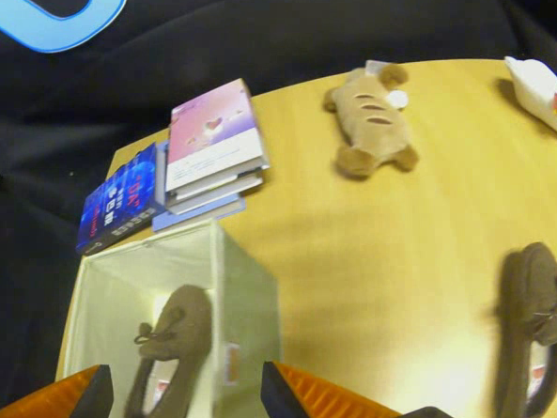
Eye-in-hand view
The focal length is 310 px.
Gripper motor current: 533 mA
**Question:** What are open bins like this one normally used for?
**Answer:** Storing and holding things

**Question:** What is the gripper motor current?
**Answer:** The gripper motor current is 533 mA.

**Question:** Tell me the distance from the viewpoint to the wooden tabletop near (386, 273).
**Answer:** 36.2 centimetres

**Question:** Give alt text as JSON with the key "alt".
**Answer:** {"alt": "A robot gripper's view of a wooden table with a pale open bin holding a brown shoe, a second brown shoe, stacked books and a brown plush toy."}

**Question:** The surface at (69, 228) is how far from the camera?
**Answer:** 94.3 centimetres

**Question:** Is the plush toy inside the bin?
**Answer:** No, the plush toy is lying on the table.

